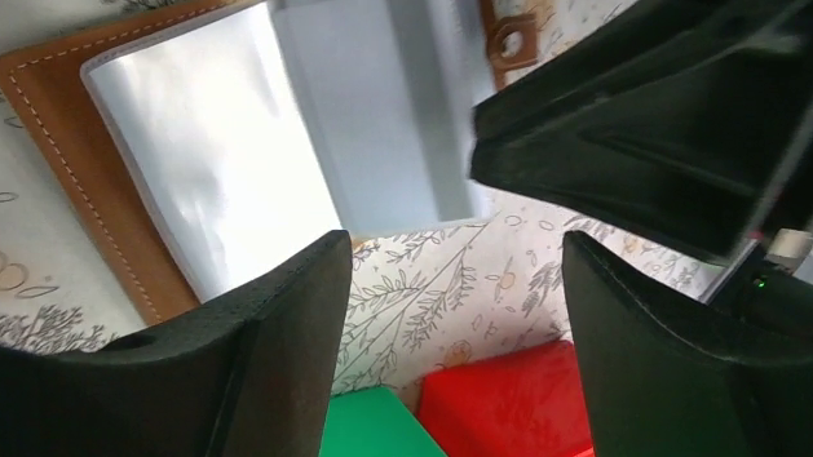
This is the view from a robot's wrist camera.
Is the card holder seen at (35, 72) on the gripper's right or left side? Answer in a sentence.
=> With respect to the fingers, the card holder seen at (35, 72) is located on the left.
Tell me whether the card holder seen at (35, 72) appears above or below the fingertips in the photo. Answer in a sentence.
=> The card holder seen at (35, 72) appears above the fingertips in the photo.
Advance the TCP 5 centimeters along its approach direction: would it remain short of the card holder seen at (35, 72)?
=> No.
